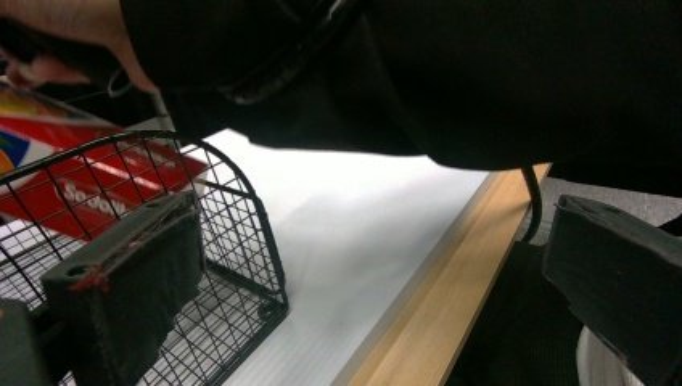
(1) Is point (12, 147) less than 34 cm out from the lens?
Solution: Yes.
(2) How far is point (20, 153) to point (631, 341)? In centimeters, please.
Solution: 25.4 cm
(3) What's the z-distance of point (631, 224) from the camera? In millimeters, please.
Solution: I'd estimate 71 mm.
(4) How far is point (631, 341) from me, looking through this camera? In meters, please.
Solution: It's about 0.068 m away.
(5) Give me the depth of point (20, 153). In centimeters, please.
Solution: It's about 18.0 cm away.
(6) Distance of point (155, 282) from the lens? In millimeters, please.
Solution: Looks like 69 mm.
